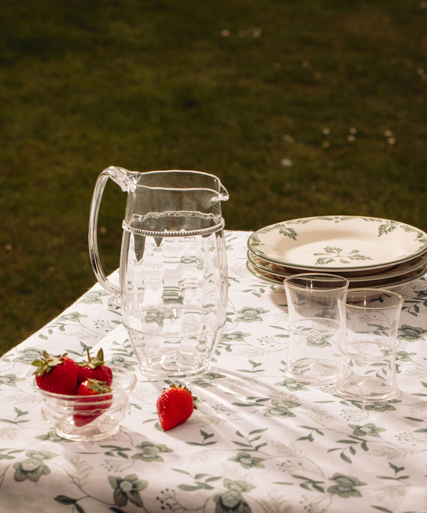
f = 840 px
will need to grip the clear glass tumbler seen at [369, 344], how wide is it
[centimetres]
About 5.5 centimetres.

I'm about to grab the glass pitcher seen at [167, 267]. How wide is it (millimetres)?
About 135 millimetres.

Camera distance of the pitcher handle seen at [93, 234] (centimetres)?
About 89.9 centimetres.

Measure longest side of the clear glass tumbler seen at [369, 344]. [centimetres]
About 11.4 centimetres.

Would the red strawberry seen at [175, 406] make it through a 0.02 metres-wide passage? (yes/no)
No.

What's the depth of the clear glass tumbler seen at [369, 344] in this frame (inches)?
About 32.9 inches.

